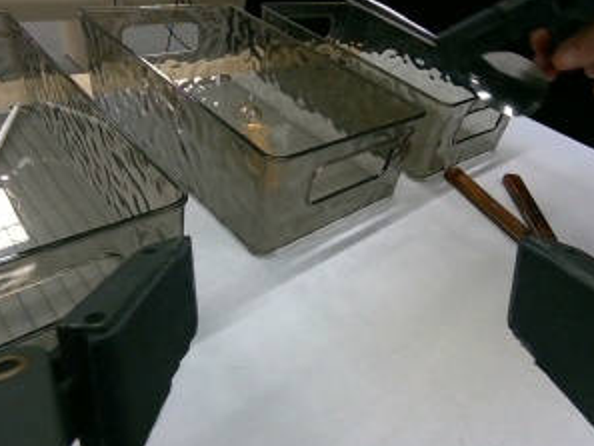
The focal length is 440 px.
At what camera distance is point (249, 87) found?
476 mm

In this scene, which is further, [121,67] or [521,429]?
[121,67]

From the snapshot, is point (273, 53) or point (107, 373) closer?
point (107, 373)

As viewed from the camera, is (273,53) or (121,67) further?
(273,53)

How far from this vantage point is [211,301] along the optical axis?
0.254m

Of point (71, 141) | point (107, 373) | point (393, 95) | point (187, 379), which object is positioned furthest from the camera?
point (393, 95)

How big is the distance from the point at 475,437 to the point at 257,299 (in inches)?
5.46

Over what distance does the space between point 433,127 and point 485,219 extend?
0.296ft

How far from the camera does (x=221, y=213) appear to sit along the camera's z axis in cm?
30.0

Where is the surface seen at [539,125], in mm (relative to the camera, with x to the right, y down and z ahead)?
(315, -128, 549)

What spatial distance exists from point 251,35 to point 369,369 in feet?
1.159

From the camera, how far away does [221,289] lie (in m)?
0.262

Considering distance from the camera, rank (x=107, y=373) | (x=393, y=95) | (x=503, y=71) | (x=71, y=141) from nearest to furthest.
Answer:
1. (x=107, y=373)
2. (x=503, y=71)
3. (x=71, y=141)
4. (x=393, y=95)

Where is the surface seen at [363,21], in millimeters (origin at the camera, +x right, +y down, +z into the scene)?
(86, -262, 562)

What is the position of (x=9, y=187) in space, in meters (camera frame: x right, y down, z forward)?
(-0.191, -0.024, 0.298)

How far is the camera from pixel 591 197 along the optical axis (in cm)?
42.5

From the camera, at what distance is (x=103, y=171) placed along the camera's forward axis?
0.282 m

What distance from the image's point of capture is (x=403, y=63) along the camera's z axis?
0.535m

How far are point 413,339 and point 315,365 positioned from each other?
0.210 ft

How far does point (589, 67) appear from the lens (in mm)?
266

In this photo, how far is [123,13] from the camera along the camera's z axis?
388 millimetres

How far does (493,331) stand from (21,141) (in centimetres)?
36.6

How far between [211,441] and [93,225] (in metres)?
0.160
